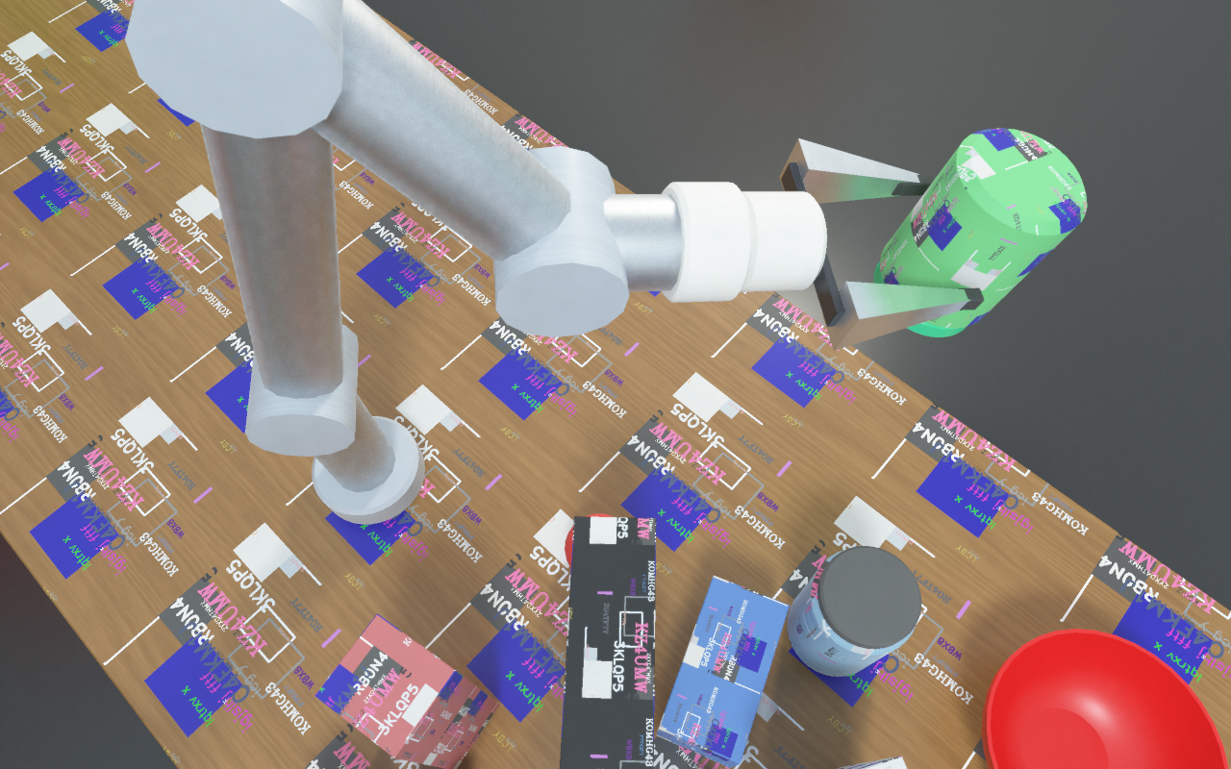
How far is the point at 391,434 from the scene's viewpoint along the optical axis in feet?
2.621

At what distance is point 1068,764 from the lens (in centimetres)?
68.3

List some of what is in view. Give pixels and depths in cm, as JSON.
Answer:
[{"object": "jar", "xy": [985, 222], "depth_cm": 49.7}]

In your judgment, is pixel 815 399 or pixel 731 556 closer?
pixel 731 556

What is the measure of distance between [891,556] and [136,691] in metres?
0.659

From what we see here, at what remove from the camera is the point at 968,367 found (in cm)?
159.6

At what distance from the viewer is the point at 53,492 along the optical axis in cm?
81.6

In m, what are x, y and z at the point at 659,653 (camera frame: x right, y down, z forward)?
(0.039, 0.240, 0.734)

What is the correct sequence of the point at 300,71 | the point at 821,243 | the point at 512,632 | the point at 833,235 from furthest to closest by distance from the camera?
the point at 833,235 → the point at 512,632 → the point at 821,243 → the point at 300,71

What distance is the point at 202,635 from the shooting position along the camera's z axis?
0.749 meters

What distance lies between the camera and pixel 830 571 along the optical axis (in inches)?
24.59

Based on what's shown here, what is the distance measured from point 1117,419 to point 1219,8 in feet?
4.122

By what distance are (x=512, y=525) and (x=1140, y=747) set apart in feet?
1.865

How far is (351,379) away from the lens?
2.103 feet

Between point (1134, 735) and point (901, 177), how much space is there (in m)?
0.507

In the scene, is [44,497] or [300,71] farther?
[44,497]

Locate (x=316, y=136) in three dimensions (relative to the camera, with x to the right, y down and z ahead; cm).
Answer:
(-14.4, -12.0, 39.7)

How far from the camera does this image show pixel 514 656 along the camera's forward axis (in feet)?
2.413
